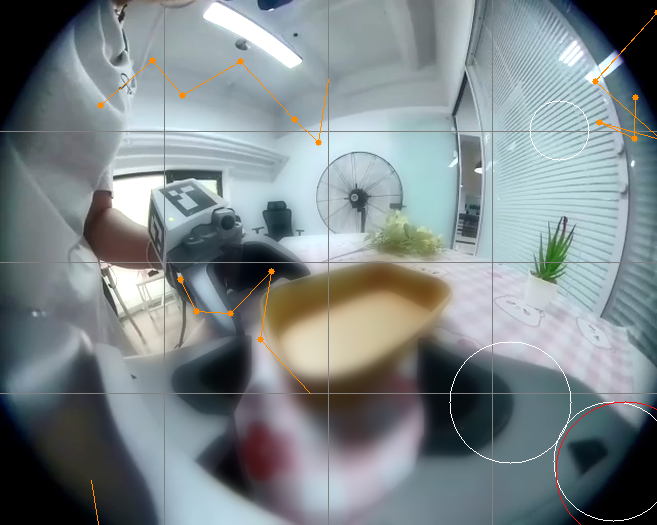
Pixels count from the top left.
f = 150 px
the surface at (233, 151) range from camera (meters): 1.9
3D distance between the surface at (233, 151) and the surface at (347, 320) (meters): 3.0
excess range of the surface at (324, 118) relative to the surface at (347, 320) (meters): 2.0
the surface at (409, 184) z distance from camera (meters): 1.9
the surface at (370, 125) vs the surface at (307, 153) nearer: surface at (370, 125)
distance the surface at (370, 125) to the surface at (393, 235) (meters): 2.5
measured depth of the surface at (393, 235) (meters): 0.4
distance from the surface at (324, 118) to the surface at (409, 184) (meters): 1.9
